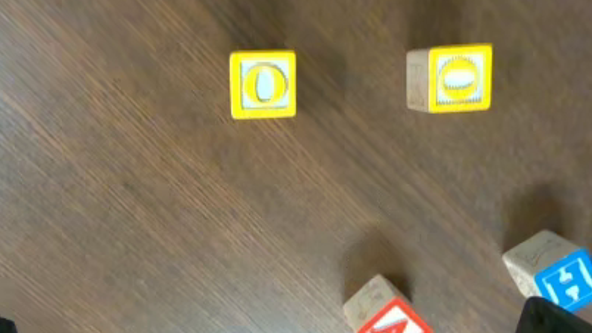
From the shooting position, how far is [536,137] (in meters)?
0.277

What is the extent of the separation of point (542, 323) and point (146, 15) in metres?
0.219

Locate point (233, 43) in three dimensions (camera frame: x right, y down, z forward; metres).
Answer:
(-0.033, -0.064, 0.247)

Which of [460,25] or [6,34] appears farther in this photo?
[460,25]

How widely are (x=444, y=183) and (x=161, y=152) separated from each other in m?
0.157

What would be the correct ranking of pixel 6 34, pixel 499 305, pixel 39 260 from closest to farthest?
pixel 6 34
pixel 39 260
pixel 499 305

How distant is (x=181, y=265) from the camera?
0.870 feet

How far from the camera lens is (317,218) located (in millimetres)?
270

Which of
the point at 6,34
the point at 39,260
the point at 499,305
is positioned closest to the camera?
the point at 6,34

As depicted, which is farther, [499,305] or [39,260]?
[499,305]

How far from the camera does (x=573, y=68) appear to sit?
27.2cm

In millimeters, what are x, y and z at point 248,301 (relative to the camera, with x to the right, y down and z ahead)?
(-28, 78, 274)

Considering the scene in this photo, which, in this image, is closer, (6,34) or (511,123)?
(6,34)

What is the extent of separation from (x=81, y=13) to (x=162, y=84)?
5.4 cm

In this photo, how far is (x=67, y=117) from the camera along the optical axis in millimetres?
242

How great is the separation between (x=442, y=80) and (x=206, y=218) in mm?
140

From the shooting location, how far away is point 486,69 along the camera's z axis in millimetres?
234

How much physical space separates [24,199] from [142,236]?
6.7 cm

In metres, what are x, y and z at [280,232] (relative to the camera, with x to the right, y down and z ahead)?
(-0.009, 0.037, 0.269)

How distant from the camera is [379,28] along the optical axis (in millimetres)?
255

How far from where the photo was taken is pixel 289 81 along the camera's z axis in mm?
224

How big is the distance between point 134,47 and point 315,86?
0.097m

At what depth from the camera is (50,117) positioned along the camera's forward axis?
241 mm
